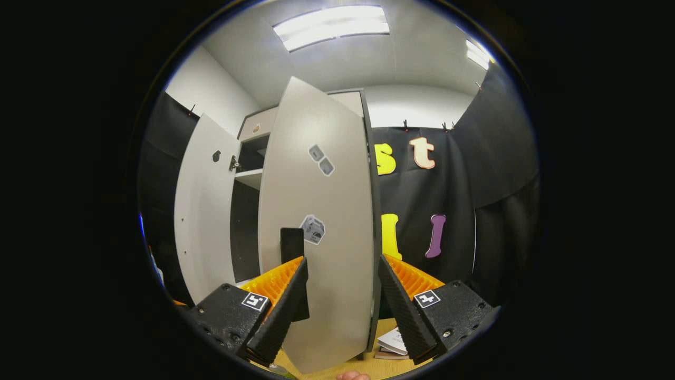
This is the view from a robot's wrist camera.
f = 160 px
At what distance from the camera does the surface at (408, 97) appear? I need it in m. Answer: 0.948 m
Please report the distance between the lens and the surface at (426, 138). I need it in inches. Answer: 32.8 in
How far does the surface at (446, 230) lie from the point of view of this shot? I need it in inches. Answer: 28.8 in
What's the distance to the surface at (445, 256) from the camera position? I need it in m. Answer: 0.708 m
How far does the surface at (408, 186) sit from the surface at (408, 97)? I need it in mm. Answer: 969 mm
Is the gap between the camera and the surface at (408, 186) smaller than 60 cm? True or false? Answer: False
